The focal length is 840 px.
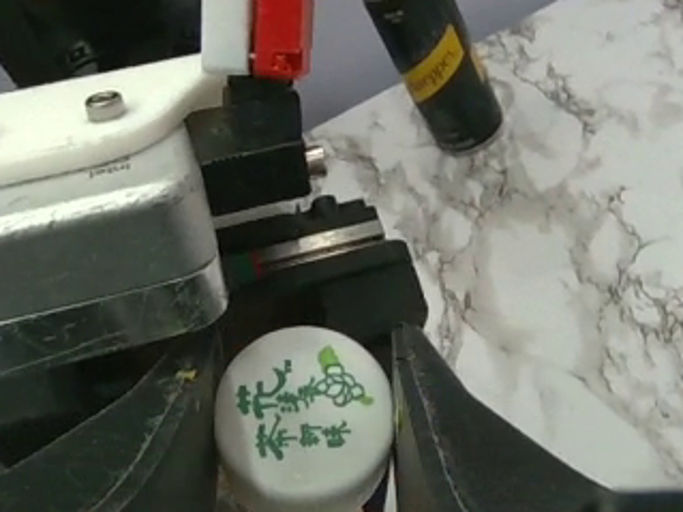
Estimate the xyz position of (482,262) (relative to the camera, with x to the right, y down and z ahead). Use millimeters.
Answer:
(92, 4, 550)

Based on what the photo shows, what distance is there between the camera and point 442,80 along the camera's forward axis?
57.8cm

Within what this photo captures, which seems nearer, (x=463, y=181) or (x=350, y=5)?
(x=463, y=181)

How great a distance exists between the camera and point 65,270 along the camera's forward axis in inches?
4.33

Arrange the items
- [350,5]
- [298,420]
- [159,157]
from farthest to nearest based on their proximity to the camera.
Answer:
[350,5] > [298,420] > [159,157]

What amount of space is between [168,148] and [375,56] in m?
0.668

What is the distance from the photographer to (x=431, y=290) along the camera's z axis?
0.556 metres

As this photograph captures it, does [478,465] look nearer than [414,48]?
Yes

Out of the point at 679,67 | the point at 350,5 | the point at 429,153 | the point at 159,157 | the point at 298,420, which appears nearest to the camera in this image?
the point at 159,157

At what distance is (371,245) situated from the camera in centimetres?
17.3

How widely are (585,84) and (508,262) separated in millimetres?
171

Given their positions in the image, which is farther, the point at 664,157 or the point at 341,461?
the point at 664,157

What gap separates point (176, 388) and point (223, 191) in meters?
0.028

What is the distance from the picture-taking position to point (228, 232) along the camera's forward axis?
0.557 feet

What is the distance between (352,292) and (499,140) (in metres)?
0.478

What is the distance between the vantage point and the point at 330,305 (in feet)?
0.554

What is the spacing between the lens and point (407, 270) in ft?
0.567

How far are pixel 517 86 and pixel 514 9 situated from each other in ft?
0.422

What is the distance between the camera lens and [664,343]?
0.447m

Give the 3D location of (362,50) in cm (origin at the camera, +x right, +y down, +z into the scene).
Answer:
(1.9, -18.6, 75.4)

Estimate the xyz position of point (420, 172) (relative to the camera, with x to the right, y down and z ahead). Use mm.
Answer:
(61, -64, 644)

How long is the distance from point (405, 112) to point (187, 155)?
0.607 metres

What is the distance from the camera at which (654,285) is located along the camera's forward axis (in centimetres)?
47.5
